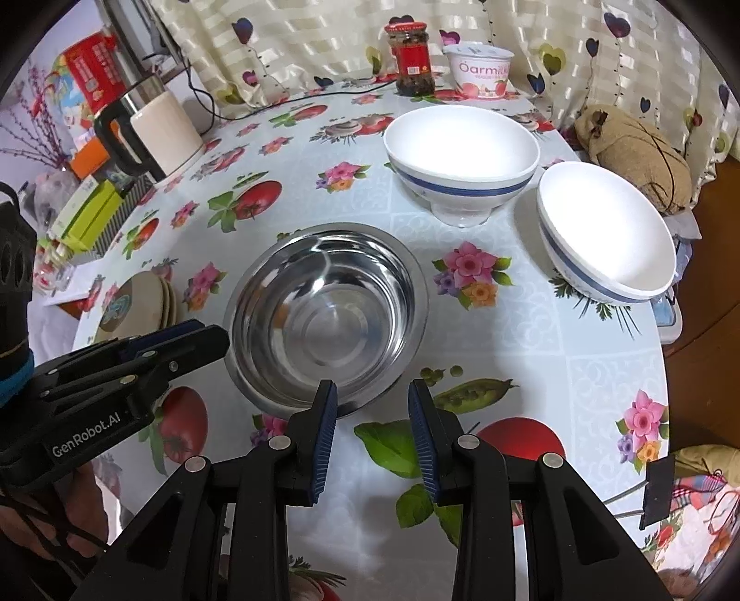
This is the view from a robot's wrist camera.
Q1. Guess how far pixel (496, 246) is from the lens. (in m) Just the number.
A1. 0.197

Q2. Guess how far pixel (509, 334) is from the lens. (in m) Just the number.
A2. 0.166

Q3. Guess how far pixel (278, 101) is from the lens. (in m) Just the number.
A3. 0.492

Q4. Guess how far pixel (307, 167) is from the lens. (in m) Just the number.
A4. 0.302

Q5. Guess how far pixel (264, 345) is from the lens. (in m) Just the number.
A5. 0.170

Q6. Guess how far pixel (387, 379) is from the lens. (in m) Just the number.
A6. 0.125

